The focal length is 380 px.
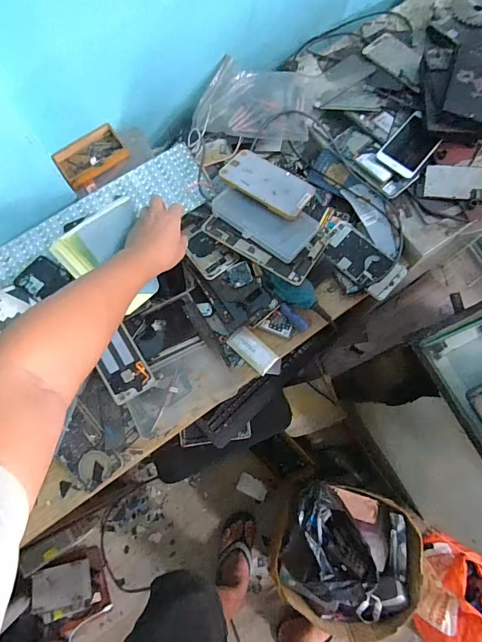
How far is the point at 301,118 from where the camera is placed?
28.83 inches

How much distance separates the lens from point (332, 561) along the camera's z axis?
98.8 centimetres

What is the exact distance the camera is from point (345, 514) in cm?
100.6

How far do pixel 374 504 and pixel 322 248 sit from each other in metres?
0.828

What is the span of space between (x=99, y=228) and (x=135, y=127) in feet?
0.906

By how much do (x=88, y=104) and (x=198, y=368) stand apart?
0.487m

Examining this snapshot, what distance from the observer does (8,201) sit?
64.6 cm

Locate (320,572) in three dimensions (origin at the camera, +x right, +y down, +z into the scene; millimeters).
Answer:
(202, 636, 962)

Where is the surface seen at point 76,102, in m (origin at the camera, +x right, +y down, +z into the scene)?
(-0.271, -0.359, 0.625)

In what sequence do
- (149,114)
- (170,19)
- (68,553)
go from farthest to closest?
1. (68,553)
2. (149,114)
3. (170,19)

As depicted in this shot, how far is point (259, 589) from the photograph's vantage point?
47.51 inches

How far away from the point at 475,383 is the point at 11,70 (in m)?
0.813

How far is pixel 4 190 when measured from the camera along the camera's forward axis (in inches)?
24.69

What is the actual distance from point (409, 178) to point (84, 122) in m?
0.580

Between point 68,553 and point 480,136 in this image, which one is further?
point 68,553

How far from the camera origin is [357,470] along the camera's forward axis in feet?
3.902

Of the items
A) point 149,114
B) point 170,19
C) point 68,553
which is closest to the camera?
point 170,19

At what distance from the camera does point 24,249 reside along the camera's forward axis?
67.6 cm

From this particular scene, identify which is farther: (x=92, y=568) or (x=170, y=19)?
(x=92, y=568)

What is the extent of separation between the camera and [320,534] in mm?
1023

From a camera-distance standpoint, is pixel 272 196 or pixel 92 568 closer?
pixel 272 196

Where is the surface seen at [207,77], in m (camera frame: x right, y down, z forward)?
(-0.065, -0.476, 0.745)

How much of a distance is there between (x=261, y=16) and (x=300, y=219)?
409 millimetres
